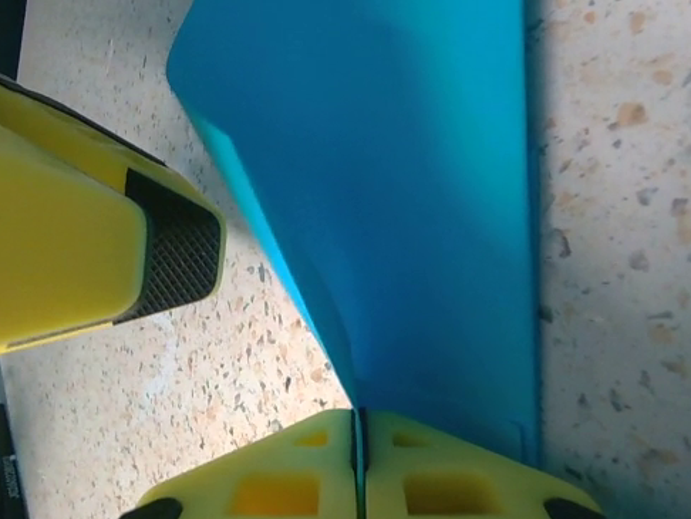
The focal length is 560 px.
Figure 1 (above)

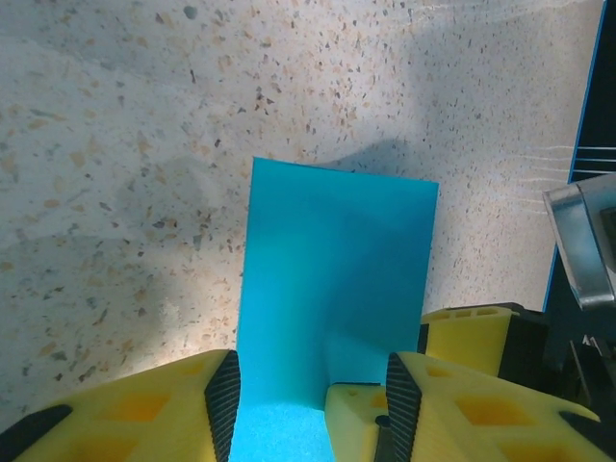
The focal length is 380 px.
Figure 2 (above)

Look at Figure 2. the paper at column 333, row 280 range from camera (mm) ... 145
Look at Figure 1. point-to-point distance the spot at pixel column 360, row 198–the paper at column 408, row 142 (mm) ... 16
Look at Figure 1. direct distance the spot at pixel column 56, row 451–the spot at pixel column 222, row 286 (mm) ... 223
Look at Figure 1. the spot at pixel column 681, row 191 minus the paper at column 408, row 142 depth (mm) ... -35
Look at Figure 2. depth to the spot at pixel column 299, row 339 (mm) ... 138
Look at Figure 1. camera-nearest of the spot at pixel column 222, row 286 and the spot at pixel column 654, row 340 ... spot at pixel column 654, row 340
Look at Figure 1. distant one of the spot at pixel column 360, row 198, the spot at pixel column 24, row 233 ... spot at pixel column 360, row 198
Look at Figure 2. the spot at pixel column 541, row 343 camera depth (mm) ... 171
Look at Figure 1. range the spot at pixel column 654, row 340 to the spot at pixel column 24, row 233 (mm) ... 79
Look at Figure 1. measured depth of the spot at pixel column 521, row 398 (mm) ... 82
